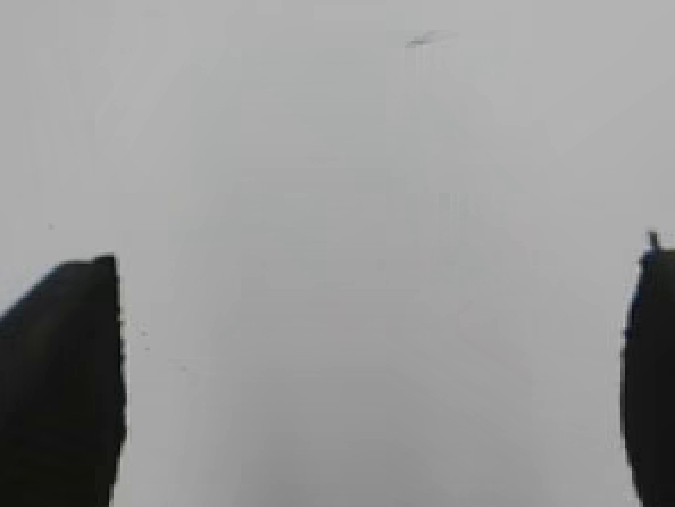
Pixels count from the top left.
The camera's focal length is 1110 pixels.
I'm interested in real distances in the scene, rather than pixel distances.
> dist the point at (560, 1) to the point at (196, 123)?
~4.6 inches.
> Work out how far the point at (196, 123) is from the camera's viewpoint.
~12.5 inches.
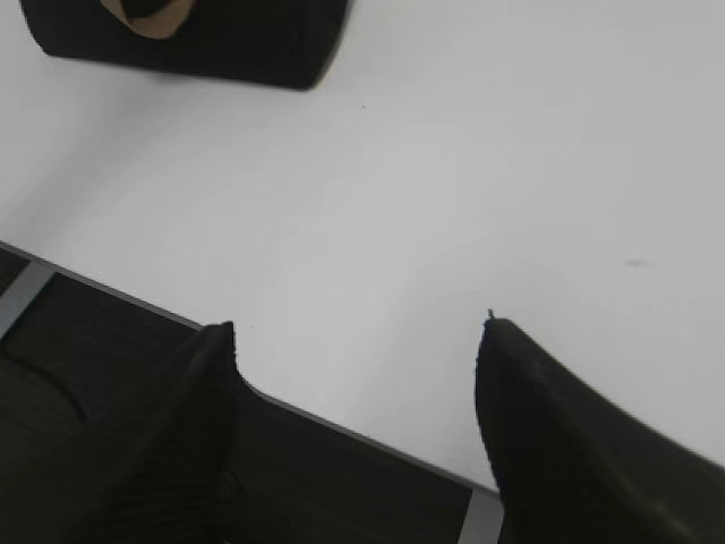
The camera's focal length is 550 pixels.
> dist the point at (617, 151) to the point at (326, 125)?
~7.5 inches.
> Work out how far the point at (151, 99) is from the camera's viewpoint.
~15.6 inches.
